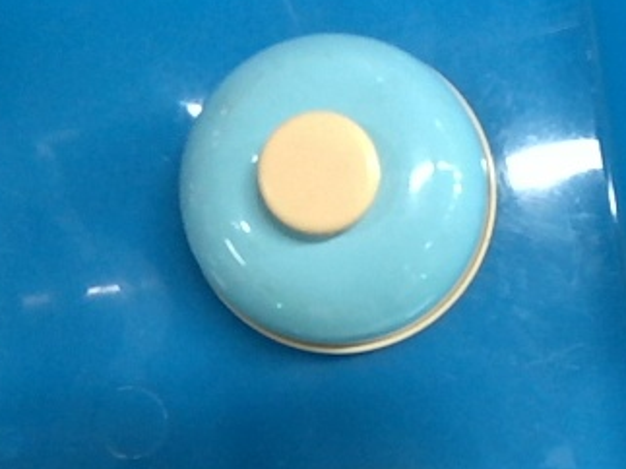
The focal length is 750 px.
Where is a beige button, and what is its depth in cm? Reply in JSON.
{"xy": [316, 161], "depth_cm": 12.4}
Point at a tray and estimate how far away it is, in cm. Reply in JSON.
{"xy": [37, 421], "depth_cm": 16.8}
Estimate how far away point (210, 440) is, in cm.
16.8
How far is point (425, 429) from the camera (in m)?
0.167
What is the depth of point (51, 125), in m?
0.165
